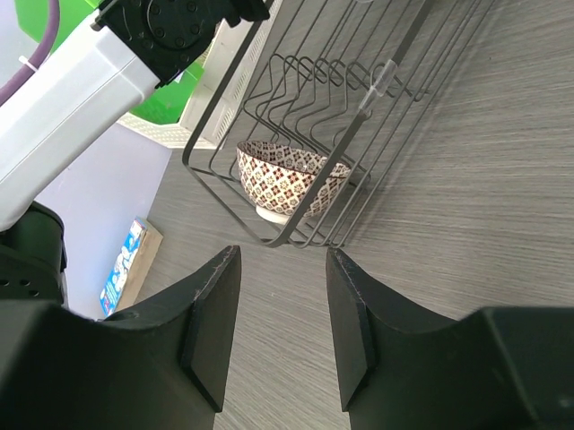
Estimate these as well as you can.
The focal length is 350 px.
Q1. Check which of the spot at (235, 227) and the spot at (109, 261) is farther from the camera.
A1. the spot at (109, 261)

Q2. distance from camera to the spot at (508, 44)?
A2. 30.9 cm

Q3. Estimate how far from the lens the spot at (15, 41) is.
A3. 62.9 cm

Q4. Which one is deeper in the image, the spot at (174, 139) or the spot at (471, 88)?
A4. the spot at (174, 139)

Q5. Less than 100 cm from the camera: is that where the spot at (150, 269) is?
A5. yes

